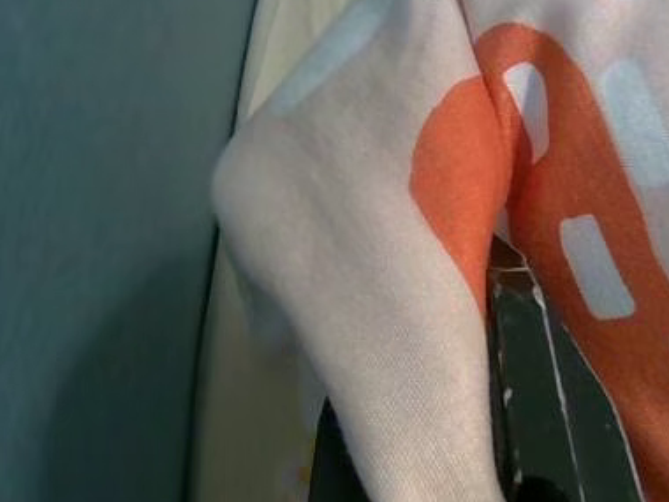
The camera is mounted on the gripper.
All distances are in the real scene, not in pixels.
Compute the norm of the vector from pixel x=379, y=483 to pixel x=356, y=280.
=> 2.1 cm
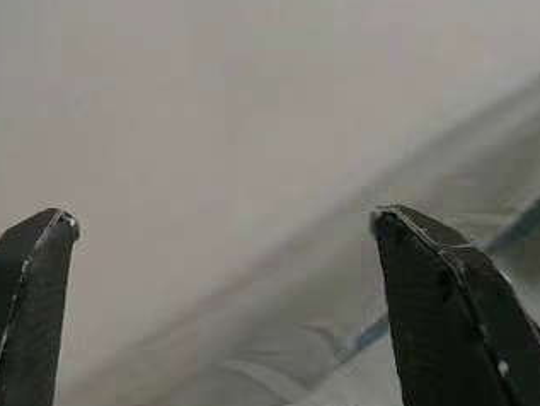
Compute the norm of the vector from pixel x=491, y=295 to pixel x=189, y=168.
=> 36.0 cm
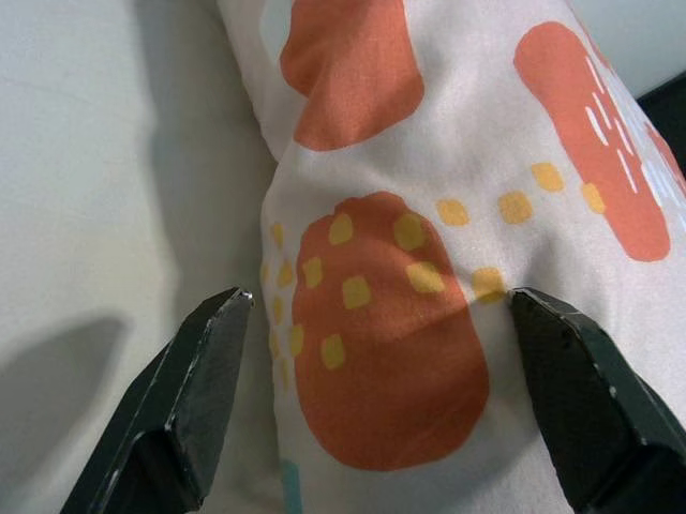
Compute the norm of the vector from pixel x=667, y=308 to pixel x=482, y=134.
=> 7.3 cm
